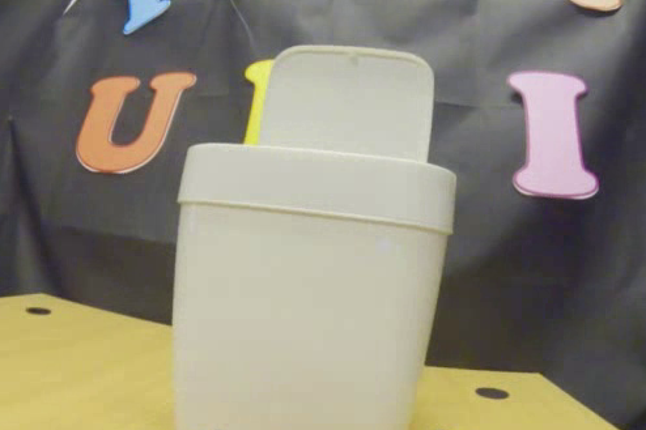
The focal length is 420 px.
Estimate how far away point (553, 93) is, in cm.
69.9
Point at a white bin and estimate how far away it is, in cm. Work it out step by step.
Location: (313, 234)
Opposite edges: (177, 264), (438, 282)
Apparent size = √((438 - 177)² + (282 - 264)²) = 262 px
Real size ≈ 18.1 cm
Distance = focal length × real size / apparent size = 420 × 18.1 / 262 = 29.0 cm
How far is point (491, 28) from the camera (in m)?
0.76
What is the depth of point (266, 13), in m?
0.84
